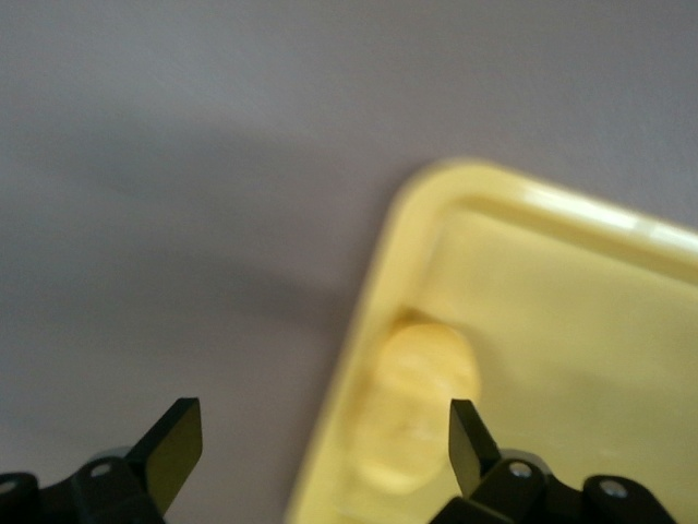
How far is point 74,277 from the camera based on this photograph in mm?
290

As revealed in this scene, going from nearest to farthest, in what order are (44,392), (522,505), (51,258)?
(522,505), (51,258), (44,392)

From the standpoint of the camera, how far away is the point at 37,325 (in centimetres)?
30.4

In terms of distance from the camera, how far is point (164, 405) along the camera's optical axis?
0.299 metres

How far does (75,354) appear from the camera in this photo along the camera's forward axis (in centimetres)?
30.3

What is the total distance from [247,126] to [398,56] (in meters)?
0.094

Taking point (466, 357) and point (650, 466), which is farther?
point (650, 466)

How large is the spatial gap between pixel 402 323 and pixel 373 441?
71 mm

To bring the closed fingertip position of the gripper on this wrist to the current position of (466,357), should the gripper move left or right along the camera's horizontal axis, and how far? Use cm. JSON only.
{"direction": "right", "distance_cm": 7.1}

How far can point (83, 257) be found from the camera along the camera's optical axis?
28.6 centimetres

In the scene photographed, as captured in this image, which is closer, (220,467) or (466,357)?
(466,357)

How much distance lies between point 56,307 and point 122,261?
6.8cm

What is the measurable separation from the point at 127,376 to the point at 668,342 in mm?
345

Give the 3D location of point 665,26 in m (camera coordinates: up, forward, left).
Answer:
(0.115, 0.201, -0.150)

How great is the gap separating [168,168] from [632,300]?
28.2 centimetres

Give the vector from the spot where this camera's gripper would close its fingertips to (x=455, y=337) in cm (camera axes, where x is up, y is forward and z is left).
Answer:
(2.3, 7.0, -6.7)

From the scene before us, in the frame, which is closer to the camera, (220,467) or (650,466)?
(650,466)

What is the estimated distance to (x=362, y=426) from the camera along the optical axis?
0.800 ft

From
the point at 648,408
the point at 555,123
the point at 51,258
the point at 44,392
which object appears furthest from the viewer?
the point at 44,392

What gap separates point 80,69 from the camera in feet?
0.848

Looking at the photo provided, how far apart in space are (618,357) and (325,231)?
0.603 ft

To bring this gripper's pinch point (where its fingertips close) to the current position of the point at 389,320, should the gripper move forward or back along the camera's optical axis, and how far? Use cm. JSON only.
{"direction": "forward", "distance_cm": 7.6}

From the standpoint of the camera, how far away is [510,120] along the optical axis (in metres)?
0.221

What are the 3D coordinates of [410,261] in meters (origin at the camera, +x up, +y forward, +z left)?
(0.003, 0.232, -0.032)

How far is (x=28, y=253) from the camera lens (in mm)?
293

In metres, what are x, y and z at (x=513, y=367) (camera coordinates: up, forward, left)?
(-0.060, 0.249, -0.095)

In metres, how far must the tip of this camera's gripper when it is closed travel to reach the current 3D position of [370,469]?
0.119
